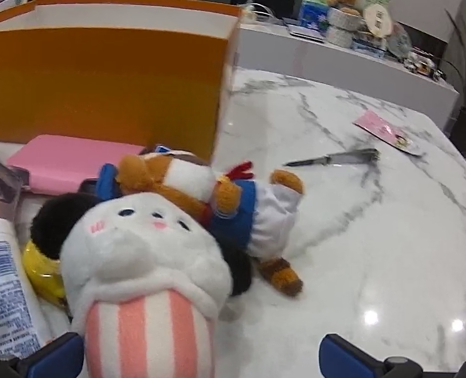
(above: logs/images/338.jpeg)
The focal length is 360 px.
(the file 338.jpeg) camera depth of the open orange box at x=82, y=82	274 mm
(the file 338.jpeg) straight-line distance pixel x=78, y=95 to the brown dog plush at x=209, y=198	162 mm
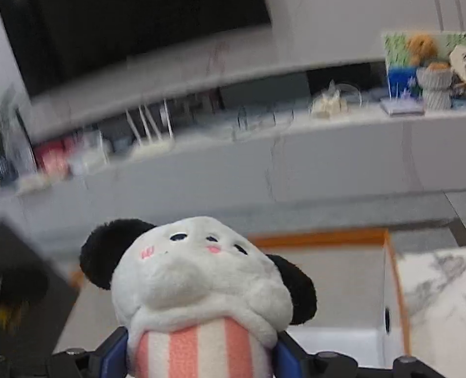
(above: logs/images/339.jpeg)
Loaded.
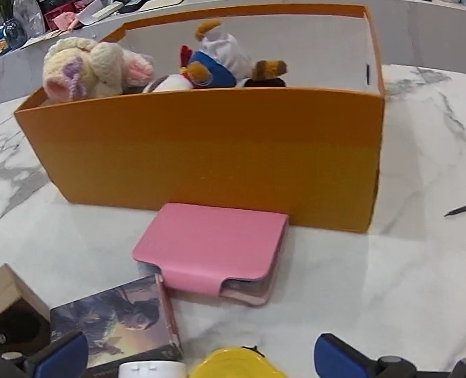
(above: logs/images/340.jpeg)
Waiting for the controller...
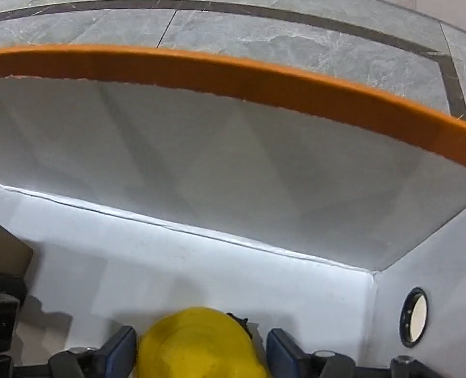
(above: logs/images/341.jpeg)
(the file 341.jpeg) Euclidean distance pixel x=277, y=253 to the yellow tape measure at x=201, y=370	76 mm
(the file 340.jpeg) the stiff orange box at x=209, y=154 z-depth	255 mm
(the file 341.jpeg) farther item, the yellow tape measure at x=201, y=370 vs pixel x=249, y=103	the yellow tape measure at x=201, y=370
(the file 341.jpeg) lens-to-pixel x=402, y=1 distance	974 mm
